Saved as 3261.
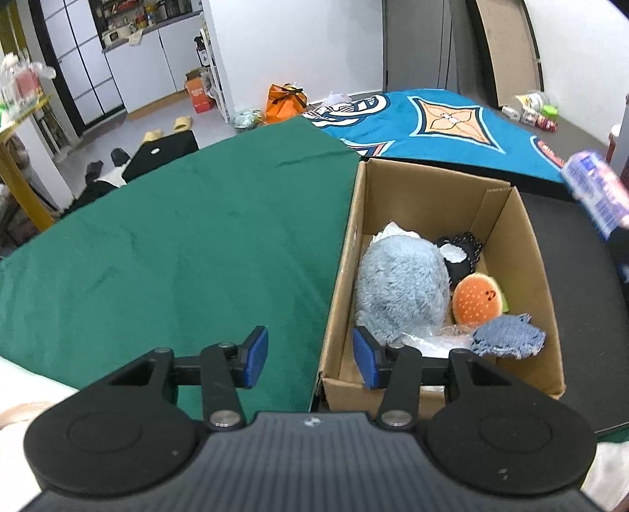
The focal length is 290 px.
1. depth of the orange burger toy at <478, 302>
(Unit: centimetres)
The orange burger toy at <478, 302> sits 21.9 cm from the camera.
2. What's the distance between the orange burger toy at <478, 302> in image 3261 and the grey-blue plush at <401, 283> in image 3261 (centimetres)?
The 3D distance between the orange burger toy at <478, 302> in image 3261 and the grey-blue plush at <401, 283> in image 3261 comes to 8.6 cm.
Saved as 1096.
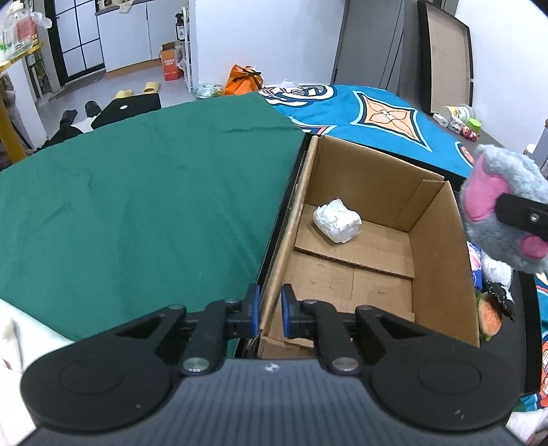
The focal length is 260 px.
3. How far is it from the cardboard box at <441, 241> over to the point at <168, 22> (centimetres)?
The direct distance between the cardboard box at <441, 241> and the point at <168, 22> works out to 263.9 cm.
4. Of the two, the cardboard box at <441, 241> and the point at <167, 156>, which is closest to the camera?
Measured from the camera, the closer of the cardboard box at <441, 241> and the point at <167, 156> is the cardboard box at <441, 241>.
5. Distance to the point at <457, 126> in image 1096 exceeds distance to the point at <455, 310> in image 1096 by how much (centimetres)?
Compared with the point at <455, 310> in image 1096, the point at <457, 126> in image 1096 is farther from the lens by 43.2 cm.
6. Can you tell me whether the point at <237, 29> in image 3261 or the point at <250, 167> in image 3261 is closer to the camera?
Between the point at <237, 29> in image 3261 and the point at <250, 167> in image 3261, the one more in the foreground is the point at <250, 167> in image 3261.
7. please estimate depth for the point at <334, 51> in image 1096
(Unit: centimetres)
The range from the camera to the point at <334, 51> in image 1096 is 137.1 cm.
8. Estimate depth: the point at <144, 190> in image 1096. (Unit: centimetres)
Looking through the camera, the point at <144, 190> in image 1096 is about 33.1 cm away.
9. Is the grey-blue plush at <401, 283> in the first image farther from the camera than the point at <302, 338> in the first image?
No.
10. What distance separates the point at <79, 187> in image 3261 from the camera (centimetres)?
The estimated depth of the point at <79, 187> in image 3261 from the camera is 153.2 cm.
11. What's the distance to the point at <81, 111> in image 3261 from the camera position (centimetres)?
The scene depth at the point at <81, 111> in image 3261 is 198.9 cm.
